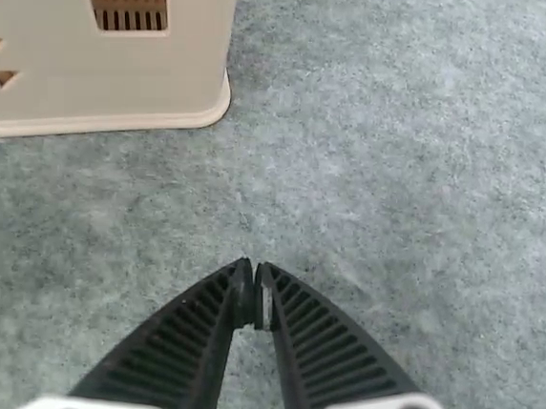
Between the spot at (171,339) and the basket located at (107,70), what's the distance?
About 0.104 meters
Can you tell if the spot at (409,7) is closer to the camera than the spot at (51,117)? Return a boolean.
False
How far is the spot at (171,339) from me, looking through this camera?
About 0.097 meters
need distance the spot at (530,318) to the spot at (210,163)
About 0.156 meters
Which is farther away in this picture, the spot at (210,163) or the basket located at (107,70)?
The spot at (210,163)
